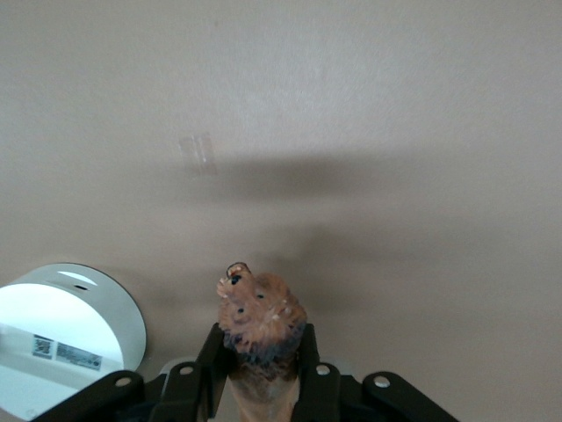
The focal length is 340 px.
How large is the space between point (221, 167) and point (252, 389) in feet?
0.483

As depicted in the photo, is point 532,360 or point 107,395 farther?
point 532,360

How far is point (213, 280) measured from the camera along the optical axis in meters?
0.261

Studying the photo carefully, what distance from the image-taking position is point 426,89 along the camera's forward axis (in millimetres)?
221

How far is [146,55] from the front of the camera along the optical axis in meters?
0.225

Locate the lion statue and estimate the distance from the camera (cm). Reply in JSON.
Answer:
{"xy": [261, 319], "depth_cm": 13.9}

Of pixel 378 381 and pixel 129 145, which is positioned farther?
pixel 129 145

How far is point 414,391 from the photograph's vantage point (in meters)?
0.104

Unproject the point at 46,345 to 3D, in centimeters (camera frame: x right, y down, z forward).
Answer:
(-17.4, 9.6, 24.8)

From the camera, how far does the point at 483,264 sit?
0.248 metres

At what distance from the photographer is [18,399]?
25.4 cm

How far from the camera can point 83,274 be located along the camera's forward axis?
256 millimetres

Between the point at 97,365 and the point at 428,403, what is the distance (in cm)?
24.4

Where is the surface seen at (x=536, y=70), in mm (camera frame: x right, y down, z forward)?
(161, -92, 215)

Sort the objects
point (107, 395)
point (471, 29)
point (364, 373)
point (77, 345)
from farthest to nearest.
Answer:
point (364, 373)
point (77, 345)
point (471, 29)
point (107, 395)

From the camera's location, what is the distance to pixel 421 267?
251 millimetres

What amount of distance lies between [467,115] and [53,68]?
0.281 m

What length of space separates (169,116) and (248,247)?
10.7 cm
